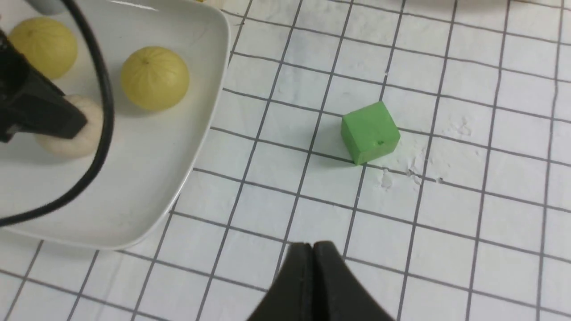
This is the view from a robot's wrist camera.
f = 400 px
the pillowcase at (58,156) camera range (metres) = No pillowcase in this image.
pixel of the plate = (134,178)
